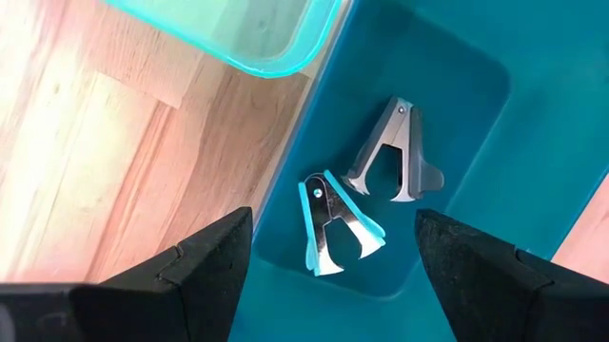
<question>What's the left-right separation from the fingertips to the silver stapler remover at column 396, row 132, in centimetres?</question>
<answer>Right: 3.8 centimetres.</answer>
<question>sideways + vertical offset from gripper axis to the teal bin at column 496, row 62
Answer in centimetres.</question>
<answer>Right: 10.0 centimetres, up: 5.6 centimetres.</answer>
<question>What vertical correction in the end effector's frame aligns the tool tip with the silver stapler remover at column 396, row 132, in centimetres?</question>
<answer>Up: 2.0 centimetres.</answer>
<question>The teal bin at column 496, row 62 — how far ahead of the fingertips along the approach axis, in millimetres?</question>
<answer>93 millimetres.</answer>
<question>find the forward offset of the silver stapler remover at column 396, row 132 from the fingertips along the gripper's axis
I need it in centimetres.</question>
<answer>6.6 centimetres.</answer>
